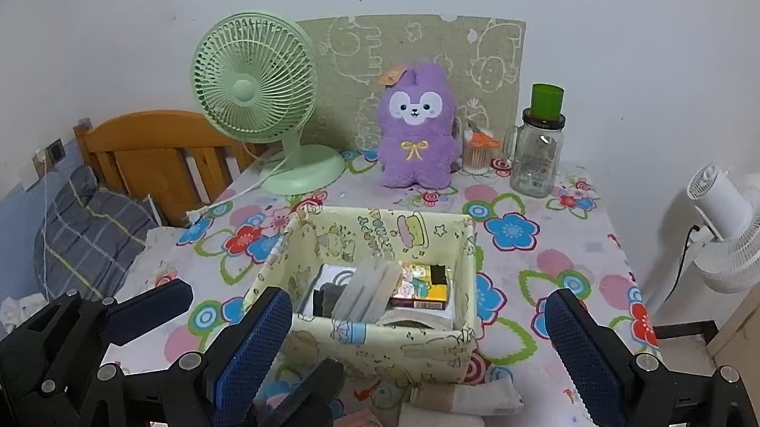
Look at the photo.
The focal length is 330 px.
How wide does the purple plush rabbit measure (mm)? No need to be exact. Spell it out.

one hundred twenty-five millimetres

Tell which is farther away: the green lid or the purple plush rabbit.

the purple plush rabbit

